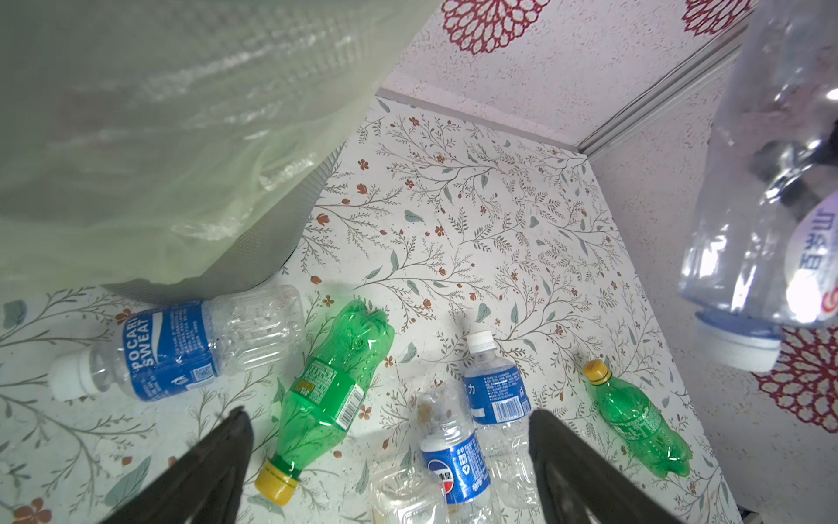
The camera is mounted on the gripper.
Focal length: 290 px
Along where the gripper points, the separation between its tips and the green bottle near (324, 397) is 10.0 centimetres.
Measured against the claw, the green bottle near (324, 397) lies left.
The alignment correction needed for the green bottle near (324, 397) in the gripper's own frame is 5.9 centimetres left and 11.0 centimetres down.
